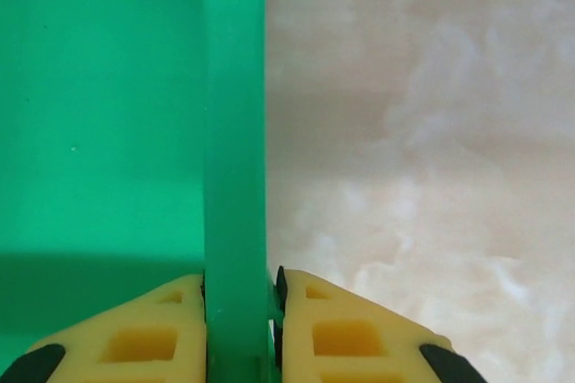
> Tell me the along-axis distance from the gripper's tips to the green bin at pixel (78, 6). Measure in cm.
8.3
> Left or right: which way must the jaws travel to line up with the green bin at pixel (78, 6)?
left
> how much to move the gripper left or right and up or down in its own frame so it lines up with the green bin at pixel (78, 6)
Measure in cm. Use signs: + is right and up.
[-5.6, 4.8]
